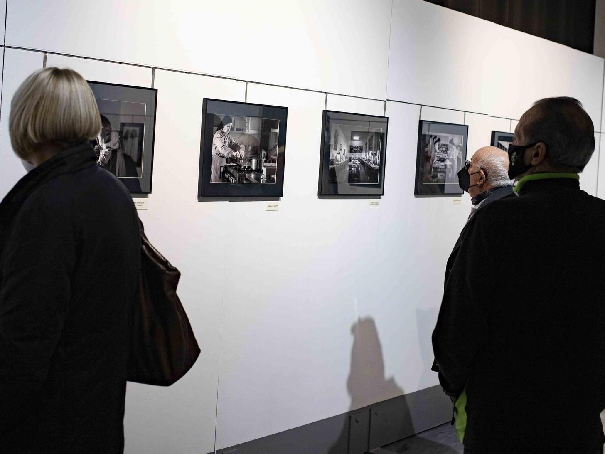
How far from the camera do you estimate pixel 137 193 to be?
3.68 metres

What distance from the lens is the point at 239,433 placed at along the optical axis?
431 centimetres

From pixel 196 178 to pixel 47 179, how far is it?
192cm

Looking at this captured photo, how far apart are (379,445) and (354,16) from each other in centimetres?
299

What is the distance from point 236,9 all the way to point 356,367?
2.49 metres

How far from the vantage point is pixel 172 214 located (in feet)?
12.6

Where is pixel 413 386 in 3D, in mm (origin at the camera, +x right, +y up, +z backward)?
(850, -1216, -5554)

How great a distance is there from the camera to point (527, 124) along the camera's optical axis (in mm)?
2516

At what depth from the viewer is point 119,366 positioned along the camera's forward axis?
7.09ft

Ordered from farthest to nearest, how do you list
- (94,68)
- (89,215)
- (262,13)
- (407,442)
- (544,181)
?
(407,442) → (262,13) → (94,68) → (544,181) → (89,215)

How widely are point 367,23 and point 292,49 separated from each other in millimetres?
740

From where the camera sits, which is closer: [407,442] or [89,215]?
[89,215]

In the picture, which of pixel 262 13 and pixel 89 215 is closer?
pixel 89 215

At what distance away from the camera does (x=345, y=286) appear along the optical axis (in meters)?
4.87

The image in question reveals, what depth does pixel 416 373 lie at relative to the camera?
5.56 meters

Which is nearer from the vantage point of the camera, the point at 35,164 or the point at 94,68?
the point at 35,164

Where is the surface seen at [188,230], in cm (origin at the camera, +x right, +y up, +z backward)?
(-61, -2, -392)

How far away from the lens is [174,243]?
3.86 metres

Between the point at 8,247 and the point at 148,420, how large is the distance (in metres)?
2.11

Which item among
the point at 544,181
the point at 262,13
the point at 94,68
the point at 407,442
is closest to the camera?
the point at 544,181

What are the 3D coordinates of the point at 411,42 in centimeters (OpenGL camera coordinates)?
(78, 131, -518)

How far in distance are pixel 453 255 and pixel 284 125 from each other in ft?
5.08

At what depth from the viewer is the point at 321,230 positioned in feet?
15.3
